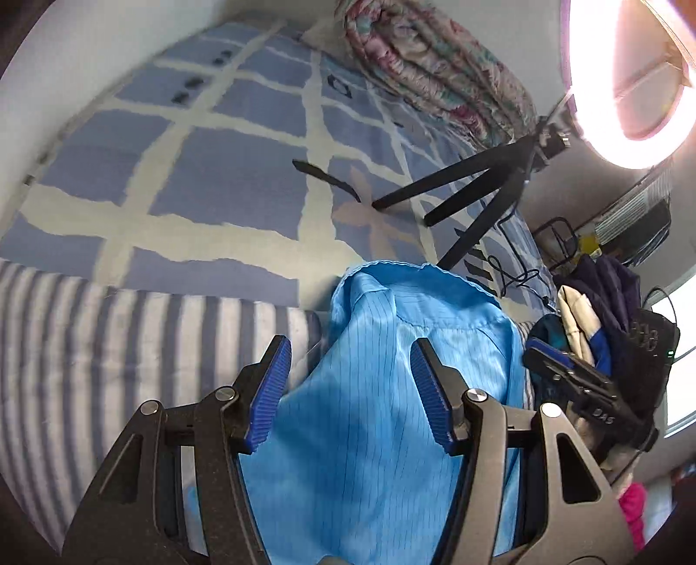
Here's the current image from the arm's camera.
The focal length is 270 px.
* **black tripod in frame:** Yep
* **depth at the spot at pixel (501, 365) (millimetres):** 200
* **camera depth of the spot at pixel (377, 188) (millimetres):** 303
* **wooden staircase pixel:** Not in the image
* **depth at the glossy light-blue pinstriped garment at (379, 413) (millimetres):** 136
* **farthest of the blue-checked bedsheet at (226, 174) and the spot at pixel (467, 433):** blue-checked bedsheet at (226, 174)
